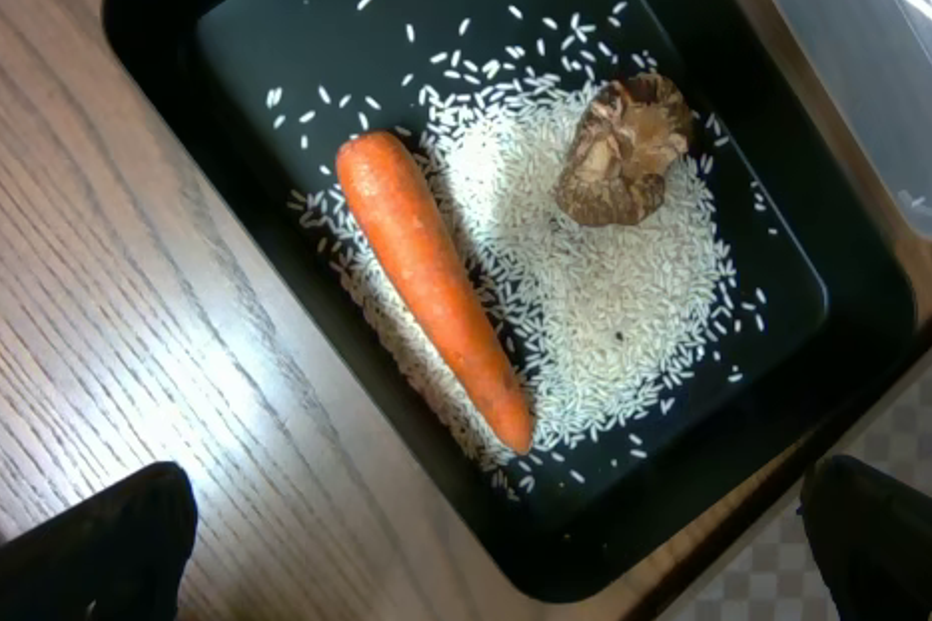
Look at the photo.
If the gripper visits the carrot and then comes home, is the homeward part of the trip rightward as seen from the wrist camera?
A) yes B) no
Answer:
A
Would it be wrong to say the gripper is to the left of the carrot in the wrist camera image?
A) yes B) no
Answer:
A
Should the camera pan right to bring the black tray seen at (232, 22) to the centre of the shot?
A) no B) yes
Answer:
A
